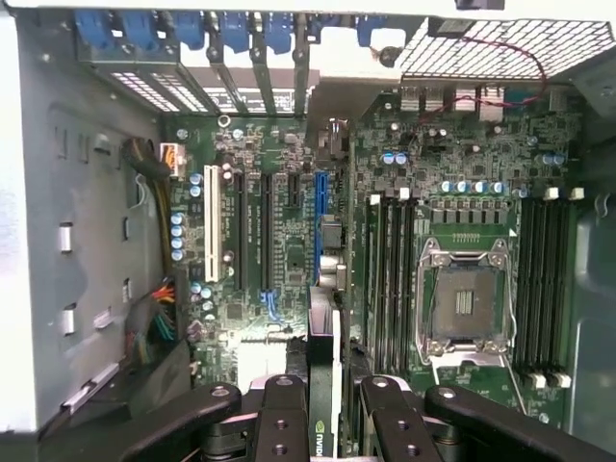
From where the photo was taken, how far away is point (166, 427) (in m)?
0.082

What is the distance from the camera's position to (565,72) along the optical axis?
24.0cm

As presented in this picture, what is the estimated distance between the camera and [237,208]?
0.281m

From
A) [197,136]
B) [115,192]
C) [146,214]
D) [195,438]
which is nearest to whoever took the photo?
[195,438]

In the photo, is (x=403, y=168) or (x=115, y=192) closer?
(x=115, y=192)

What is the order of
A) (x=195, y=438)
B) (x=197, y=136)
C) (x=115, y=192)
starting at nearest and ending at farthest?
(x=195, y=438)
(x=115, y=192)
(x=197, y=136)

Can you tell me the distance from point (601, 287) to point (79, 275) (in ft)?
1.136

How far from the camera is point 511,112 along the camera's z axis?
0.957ft

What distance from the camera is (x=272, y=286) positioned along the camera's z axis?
0.969ft

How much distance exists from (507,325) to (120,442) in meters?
0.305

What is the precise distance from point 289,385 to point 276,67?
149mm

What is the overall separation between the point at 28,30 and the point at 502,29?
8.05 inches

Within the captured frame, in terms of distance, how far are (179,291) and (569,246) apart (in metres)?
0.307

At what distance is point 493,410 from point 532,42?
190mm

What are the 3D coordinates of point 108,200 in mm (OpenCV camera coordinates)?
(-112, -20, 212)

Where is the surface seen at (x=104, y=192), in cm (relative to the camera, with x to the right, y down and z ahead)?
(-11.1, -2.3, 20.7)

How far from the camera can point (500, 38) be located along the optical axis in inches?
7.33

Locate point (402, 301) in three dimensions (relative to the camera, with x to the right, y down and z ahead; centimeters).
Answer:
(7.6, 5.3, 30.0)

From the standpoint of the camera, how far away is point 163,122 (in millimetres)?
282

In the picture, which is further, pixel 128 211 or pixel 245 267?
pixel 245 267

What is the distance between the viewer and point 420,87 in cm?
27.0

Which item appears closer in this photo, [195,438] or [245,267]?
[195,438]

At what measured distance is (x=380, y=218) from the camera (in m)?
0.277
